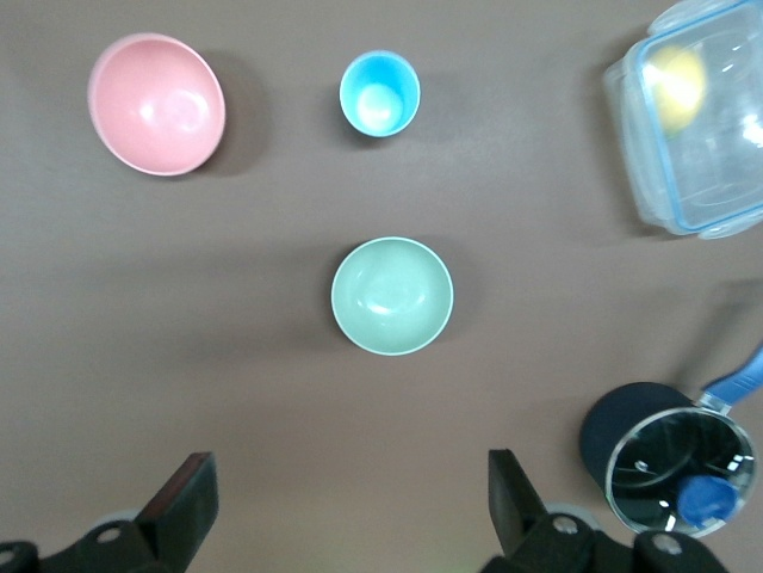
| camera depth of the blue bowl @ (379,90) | 49.9 cm |
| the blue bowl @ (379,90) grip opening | 8.2 cm |
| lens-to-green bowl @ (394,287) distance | 54.6 cm |
